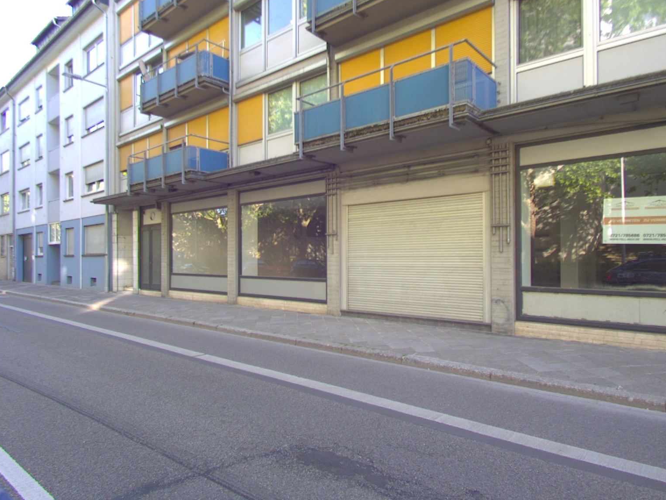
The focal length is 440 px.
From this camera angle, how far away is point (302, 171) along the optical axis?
11.2 meters

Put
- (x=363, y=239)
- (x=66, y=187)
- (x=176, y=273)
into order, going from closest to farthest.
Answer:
(x=363, y=239) → (x=176, y=273) → (x=66, y=187)

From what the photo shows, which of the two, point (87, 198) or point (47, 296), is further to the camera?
point (87, 198)

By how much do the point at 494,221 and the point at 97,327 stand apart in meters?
8.98

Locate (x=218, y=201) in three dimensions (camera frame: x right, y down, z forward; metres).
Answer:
(-3.63, -1.50, 13.73)

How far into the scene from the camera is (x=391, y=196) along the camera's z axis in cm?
963

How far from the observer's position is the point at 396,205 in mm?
9571

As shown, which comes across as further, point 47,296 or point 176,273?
point 47,296

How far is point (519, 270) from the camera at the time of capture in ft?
26.0

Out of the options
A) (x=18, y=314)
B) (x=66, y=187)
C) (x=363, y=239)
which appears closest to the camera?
(x=363, y=239)

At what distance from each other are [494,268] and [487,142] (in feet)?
7.40

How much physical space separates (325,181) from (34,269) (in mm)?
23000

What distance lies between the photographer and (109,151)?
18620 mm

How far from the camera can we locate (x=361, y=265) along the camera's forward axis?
1016 cm

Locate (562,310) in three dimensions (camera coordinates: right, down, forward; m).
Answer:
(3.84, 0.99, 7.46)

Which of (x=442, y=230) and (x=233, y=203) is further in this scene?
(x=233, y=203)

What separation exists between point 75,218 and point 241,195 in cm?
1289

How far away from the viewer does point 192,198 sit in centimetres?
1464

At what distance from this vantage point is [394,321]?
9475 millimetres

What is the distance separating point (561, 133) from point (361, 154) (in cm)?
385

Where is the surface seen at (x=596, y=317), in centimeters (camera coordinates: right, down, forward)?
(422, 105, 716)

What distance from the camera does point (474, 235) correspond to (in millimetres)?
8467

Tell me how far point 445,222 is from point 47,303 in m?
15.4
